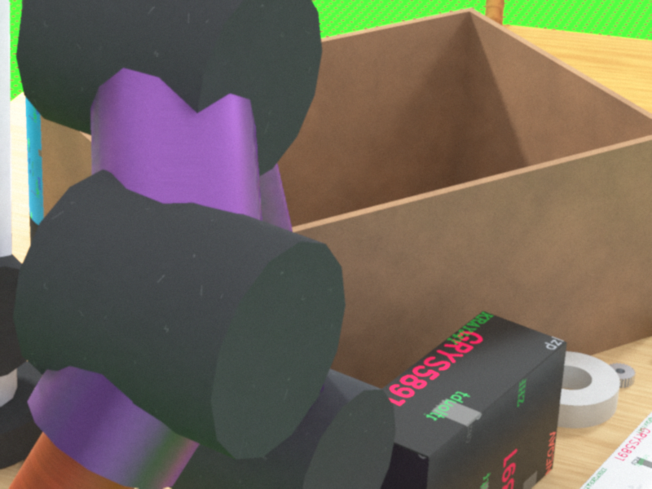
**Question:** So is the box at [478, 410] further from the camera than 250cm, would you say?
1) Yes
2) No
**Answer:** 2

**Question:** Next, the distance between the spot at pixel [286, 156] and the box at [478, 410].
1) 41cm
2) 61cm
**Answer:** 1

**Question:** The spot at pixel [316, 101] or the spot at pixel [281, 486]: which one is nearer the camera?
1) the spot at pixel [316, 101]
2) the spot at pixel [281, 486]
**Answer:** 2

**Question:** How far into the scene is the spot at pixel [515, 266], counting from the camera?
1) 36cm
2) 71cm
3) 140cm
4) 274cm
**Answer:** 3

**Question:** Which is at a greater distance from the camera, the spot at pixel [286, 156] or the spot at pixel [272, 218]?
1) the spot at pixel [286, 156]
2) the spot at pixel [272, 218]
**Answer:** 1

